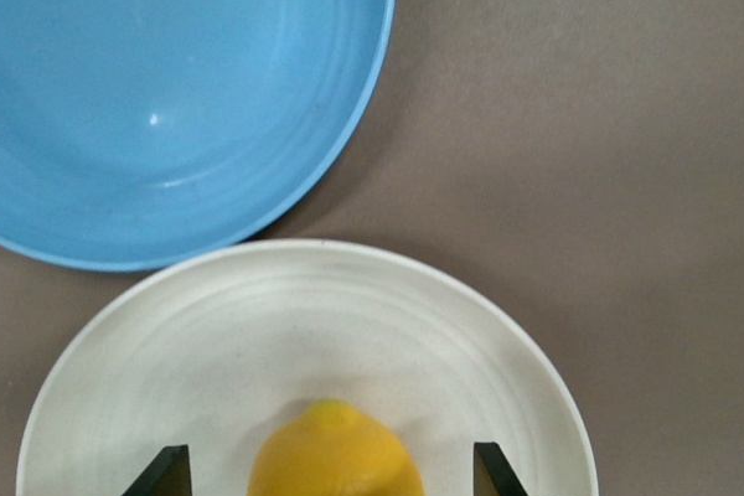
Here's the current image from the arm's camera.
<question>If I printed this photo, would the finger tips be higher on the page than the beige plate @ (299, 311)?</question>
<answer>no</answer>
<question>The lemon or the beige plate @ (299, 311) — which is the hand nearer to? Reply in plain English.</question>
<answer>closer: the lemon</answer>
